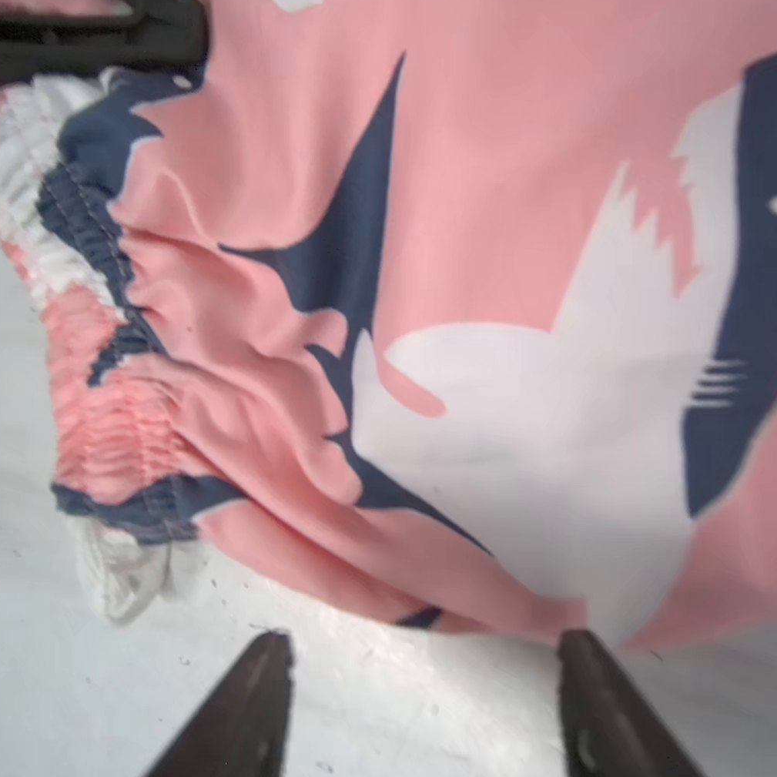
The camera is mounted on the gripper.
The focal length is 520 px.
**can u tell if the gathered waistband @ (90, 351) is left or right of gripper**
left

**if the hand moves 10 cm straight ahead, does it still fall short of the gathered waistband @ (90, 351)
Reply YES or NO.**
NO.

